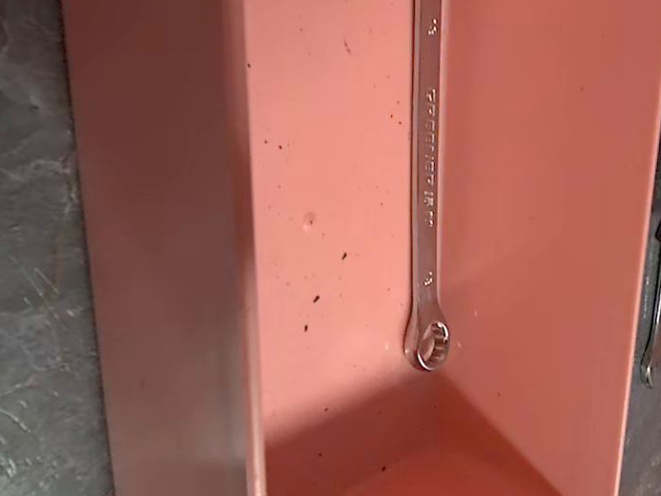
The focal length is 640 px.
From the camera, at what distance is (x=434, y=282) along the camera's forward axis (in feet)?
0.879

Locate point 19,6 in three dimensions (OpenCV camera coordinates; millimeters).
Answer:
(-69, -51, 155)

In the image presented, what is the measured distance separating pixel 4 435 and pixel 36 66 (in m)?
0.085

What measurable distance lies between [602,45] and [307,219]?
11.3cm

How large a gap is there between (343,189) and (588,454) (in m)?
0.127

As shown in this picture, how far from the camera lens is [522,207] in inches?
9.37

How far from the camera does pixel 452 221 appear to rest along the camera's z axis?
0.862 ft

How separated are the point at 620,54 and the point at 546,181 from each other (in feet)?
0.159

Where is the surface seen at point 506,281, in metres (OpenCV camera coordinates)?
(0.071, 0.012, 0.248)

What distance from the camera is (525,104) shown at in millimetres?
231

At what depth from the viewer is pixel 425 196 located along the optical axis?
0.842 ft

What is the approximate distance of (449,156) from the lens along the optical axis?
25.7cm

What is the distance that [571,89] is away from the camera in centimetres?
21.6

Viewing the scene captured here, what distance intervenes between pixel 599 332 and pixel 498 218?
5.6 centimetres

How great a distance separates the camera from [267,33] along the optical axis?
19.8 centimetres

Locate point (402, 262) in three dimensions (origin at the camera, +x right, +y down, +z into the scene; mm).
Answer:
(30, 6, 257)

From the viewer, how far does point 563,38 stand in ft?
0.708

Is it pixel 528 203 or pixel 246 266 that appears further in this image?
pixel 528 203

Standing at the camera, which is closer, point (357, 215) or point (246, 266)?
point (246, 266)

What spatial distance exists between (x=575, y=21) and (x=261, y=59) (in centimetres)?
10.7
